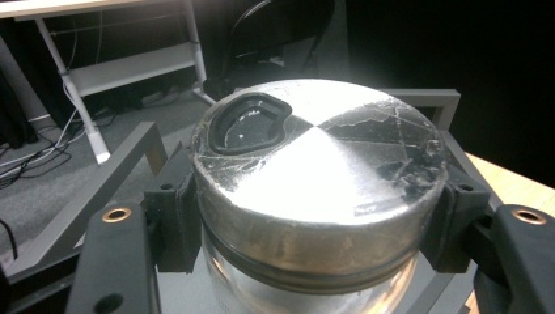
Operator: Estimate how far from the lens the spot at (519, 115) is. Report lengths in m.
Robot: It's roughly 0.630 m from the lens.
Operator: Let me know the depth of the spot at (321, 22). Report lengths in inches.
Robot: It's about 37.5 in away.
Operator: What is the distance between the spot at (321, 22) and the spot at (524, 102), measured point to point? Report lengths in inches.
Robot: They're about 24.2 in apart.
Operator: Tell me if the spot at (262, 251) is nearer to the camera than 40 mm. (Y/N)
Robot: N
